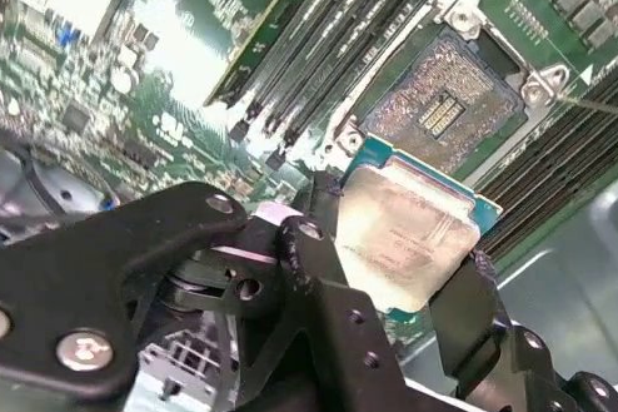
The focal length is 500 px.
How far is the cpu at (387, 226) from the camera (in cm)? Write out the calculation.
Physical size ~ 4.2 cm
Edges: (339, 199), (457, 267)
Size in the image = sqrt((457 - 339)**2 + (267 - 199)**2) = 136 px
Depth = focal length * physical size / size in the image = 500 * 4.2 / 136 = 15.4 cm
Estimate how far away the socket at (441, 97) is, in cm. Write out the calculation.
Physical size ~ 5.0 cm
Edges: (407, 67), (488, 138)
Size in the image = sqrt((488 - 407)**2 + (138 - 67)**2) = 108 px
Depth = focal length * physical size / size in the image = 500 * 5.0 / 108 = 23.1 cm
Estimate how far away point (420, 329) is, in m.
0.308
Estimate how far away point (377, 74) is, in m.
0.219
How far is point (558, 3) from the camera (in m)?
0.199
